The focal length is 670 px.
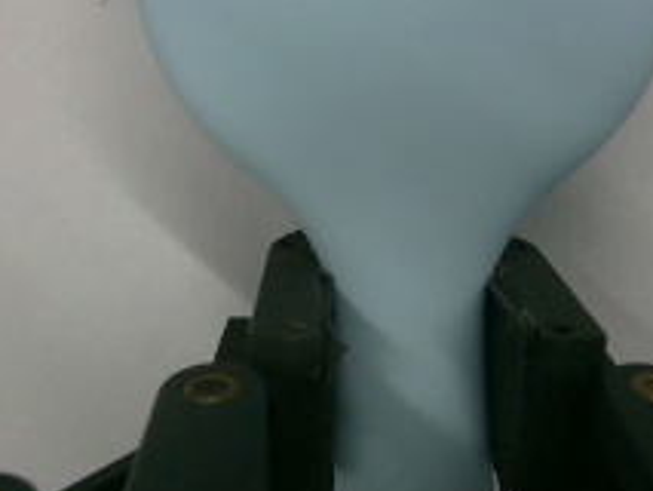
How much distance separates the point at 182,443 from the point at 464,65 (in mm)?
46

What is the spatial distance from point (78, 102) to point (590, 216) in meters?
0.093

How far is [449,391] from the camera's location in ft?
0.254

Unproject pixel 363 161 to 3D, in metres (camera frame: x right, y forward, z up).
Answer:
(0.004, 0.072, 0.009)

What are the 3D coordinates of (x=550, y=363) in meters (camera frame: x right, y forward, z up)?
(0.022, 0.066, -0.012)

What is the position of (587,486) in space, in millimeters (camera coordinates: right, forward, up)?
(27, 69, -25)

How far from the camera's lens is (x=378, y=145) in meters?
0.072

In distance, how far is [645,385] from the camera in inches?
2.56

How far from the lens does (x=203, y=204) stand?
117mm

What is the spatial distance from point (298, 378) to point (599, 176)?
0.249ft

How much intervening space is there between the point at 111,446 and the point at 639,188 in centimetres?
10.1

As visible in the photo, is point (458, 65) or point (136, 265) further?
point (136, 265)

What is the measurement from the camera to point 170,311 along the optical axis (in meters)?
0.115

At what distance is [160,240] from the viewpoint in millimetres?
117

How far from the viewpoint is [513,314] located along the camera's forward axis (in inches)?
2.78

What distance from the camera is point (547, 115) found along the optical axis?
0.071 m

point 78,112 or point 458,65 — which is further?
point 78,112

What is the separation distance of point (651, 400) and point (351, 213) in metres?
0.036

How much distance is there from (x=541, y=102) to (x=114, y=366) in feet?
0.269

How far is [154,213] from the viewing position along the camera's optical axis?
4.61 inches

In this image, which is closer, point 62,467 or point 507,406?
point 507,406
